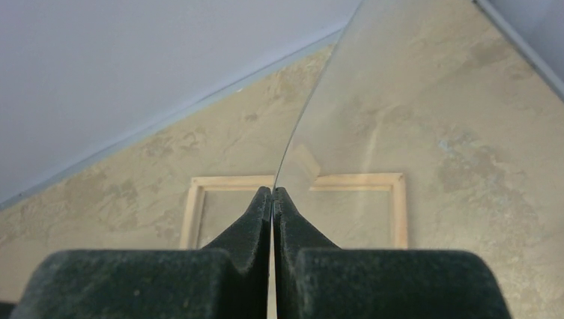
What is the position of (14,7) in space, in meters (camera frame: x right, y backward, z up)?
(-0.338, -0.400, 0.193)

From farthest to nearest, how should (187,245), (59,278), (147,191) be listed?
(147,191), (187,245), (59,278)

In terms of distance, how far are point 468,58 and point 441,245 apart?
0.279 metres

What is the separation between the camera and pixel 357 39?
562 mm

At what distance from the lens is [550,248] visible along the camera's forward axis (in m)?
0.373

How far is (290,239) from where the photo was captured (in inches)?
3.38

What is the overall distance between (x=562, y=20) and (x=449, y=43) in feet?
0.431

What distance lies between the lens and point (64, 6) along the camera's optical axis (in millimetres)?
417

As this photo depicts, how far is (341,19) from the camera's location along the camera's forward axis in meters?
0.573

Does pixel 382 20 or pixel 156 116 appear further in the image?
pixel 156 116

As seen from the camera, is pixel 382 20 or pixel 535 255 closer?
pixel 535 255

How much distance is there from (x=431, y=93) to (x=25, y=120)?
2.217 ft

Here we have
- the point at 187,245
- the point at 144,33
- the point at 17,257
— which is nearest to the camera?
the point at 144,33

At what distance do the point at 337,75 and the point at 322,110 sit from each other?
6.9 centimetres

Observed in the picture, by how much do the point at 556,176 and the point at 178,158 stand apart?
0.560 m

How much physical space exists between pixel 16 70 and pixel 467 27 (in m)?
0.686

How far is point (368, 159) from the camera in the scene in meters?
0.481

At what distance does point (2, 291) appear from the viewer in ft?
2.026

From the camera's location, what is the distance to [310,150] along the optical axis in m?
0.517

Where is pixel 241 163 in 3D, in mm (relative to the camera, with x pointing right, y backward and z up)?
(-68, -547, -7)

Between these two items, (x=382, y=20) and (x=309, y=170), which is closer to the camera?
(x=309, y=170)

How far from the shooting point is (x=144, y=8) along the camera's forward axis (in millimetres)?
452

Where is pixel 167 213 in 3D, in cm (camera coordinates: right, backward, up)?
(-19.9, -55.9, -9.4)
